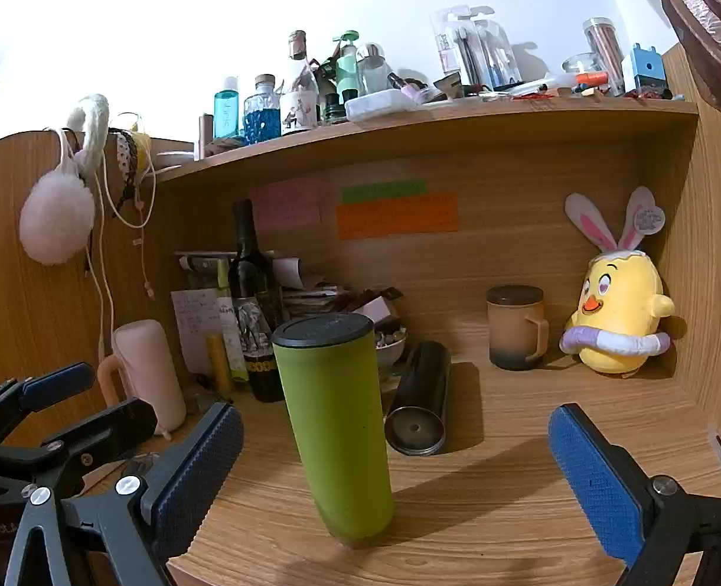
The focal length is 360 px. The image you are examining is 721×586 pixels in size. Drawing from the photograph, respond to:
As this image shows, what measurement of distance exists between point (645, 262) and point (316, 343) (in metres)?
0.447

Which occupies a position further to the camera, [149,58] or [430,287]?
[149,58]

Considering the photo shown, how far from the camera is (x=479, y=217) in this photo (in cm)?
55.8

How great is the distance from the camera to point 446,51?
1.536 feet

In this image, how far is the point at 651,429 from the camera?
28.7 cm

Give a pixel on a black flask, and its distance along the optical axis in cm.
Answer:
[418,397], 36.9 cm

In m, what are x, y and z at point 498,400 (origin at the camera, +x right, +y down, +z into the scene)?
(0.178, 0.140, 0.436)

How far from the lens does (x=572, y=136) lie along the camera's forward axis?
43.1 centimetres

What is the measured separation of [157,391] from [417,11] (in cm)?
74.3

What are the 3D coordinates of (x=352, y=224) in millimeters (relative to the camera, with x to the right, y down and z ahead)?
(-14, -119, 626)

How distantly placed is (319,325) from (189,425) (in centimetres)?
36.5

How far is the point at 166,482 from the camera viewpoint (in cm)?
7.1

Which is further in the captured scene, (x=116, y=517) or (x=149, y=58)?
(x=149, y=58)

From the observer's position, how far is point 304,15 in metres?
0.572

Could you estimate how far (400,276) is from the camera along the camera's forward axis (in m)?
0.621

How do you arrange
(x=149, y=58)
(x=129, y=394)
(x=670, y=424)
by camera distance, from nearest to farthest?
(x=670, y=424), (x=129, y=394), (x=149, y=58)

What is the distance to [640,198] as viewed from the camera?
0.416 metres

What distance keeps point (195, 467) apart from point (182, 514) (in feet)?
0.046

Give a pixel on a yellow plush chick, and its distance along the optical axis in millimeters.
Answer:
[619,320], 380 millimeters

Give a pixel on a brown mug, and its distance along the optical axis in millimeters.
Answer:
(516, 336), 488 millimeters
